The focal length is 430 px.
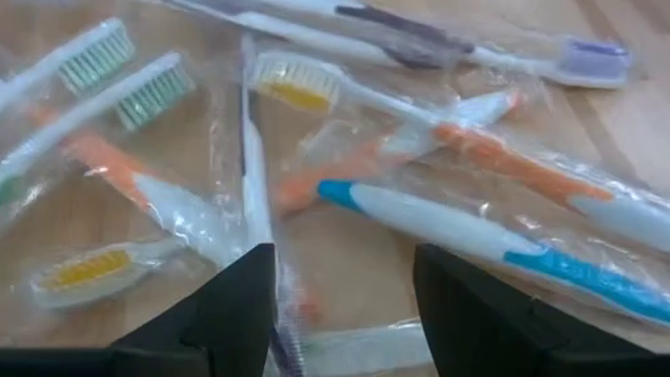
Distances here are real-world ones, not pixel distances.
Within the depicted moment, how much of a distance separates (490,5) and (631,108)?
7.8 cm

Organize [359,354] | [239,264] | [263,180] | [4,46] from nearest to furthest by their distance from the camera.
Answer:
[239,264] → [359,354] → [263,180] → [4,46]

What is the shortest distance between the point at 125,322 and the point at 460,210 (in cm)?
11.0

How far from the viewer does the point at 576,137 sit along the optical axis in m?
0.174

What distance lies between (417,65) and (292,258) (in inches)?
4.00

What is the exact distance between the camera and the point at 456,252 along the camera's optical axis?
0.139 m

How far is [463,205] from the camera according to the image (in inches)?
6.05

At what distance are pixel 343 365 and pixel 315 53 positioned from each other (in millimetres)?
124

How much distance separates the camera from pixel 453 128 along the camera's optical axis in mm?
162

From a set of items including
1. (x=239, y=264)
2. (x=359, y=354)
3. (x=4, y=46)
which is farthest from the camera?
(x=4, y=46)

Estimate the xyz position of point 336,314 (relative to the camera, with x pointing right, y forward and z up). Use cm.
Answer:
(0.0, 13.1, -3.9)

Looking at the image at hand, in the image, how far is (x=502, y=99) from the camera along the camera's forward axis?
0.570 ft

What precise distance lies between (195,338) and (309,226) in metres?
0.087

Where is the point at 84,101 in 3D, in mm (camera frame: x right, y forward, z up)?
(-92, 150, 32)

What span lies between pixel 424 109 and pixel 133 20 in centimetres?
13.3

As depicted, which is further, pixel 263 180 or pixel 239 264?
pixel 263 180

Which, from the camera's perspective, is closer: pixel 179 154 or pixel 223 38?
pixel 179 154

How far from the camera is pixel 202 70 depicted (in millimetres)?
173

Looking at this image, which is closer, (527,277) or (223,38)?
(527,277)

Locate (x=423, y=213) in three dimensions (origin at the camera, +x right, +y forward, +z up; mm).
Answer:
(28, 137, -8)

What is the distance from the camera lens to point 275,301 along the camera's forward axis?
0.353 feet

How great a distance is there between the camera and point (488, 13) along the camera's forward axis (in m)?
0.206

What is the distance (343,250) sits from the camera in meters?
0.142
